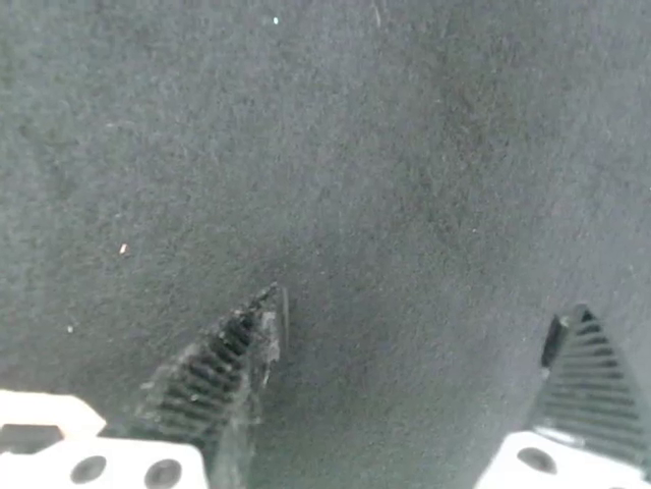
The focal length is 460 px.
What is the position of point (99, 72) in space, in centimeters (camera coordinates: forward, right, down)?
(10.4, -5.0, -3.7)

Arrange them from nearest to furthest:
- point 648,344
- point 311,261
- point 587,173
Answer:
point 311,261
point 587,173
point 648,344

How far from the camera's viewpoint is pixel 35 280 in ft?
0.369

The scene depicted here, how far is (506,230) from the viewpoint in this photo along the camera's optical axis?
0.155 metres

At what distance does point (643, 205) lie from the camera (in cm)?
17.2

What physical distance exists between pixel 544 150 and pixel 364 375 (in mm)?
94

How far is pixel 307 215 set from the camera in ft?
0.427

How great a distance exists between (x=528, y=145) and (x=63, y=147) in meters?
0.132

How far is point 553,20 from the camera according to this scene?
0.452 ft

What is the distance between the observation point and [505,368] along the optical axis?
0.173m

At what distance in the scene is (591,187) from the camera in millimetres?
161

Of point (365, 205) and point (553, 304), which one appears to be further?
point (553, 304)

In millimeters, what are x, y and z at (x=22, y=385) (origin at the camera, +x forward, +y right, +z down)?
(119, -76, 38)

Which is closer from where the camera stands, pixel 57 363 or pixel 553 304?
pixel 57 363

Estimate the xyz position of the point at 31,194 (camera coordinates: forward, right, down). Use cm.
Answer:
(10.7, -6.7, -1.0)

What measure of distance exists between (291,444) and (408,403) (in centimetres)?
4.3

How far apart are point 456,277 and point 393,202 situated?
0.121 ft

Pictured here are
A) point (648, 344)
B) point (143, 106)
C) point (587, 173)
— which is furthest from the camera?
point (648, 344)

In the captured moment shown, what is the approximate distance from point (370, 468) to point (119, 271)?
0.366ft

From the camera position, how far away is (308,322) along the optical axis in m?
0.140

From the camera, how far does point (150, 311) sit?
0.405 feet

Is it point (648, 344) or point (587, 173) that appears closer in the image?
point (587, 173)

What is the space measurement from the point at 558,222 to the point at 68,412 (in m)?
0.163
